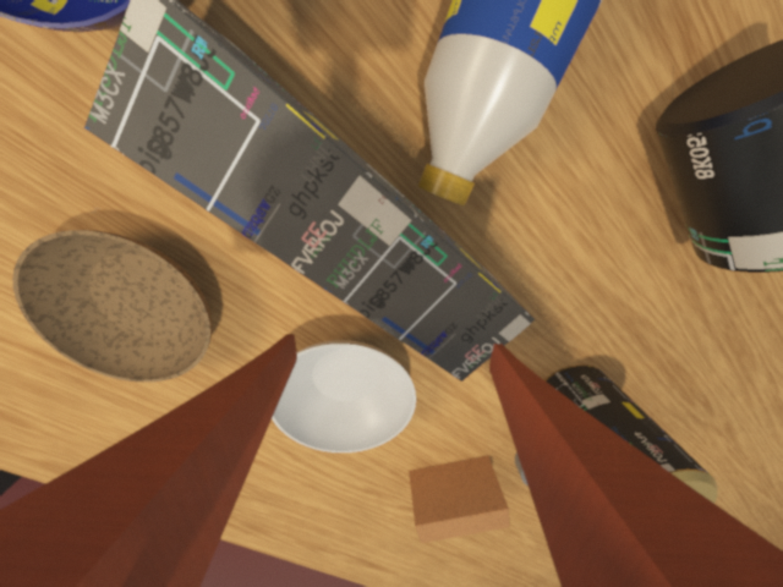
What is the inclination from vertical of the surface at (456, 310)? 90°
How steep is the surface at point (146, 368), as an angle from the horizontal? 59°
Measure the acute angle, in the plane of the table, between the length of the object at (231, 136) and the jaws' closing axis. 38°
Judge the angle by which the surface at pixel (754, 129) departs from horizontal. 46°
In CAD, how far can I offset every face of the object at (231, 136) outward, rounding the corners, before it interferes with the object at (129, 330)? 2.6 inches
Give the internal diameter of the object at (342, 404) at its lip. 4.6 inches
